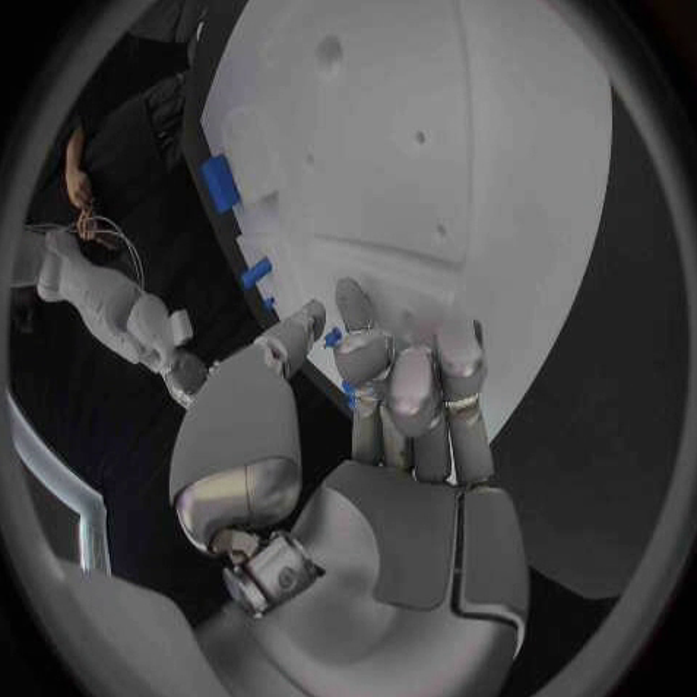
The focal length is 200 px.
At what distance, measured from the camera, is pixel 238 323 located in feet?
4.156

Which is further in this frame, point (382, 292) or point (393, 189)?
point (382, 292)

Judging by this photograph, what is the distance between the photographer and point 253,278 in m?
0.207

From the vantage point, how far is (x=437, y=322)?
0.102 metres

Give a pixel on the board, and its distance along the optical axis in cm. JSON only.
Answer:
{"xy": [439, 161], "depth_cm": 5.9}

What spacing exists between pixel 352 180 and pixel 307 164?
0.038 metres

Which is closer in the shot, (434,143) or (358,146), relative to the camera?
(434,143)

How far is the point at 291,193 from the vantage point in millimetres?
140

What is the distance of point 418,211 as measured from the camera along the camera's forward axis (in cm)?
7.7

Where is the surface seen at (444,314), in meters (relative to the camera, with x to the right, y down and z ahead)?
(0.050, -0.014, 0.096)

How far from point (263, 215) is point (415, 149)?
190 mm

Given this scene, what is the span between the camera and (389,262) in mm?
115

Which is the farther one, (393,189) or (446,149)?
(393,189)

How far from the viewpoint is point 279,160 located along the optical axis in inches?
4.90

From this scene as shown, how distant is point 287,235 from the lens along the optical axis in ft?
0.594

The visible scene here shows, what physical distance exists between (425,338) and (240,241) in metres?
0.303

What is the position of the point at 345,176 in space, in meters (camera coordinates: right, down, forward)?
(-0.002, -0.074, 0.091)

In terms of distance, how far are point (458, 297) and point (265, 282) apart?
267 mm
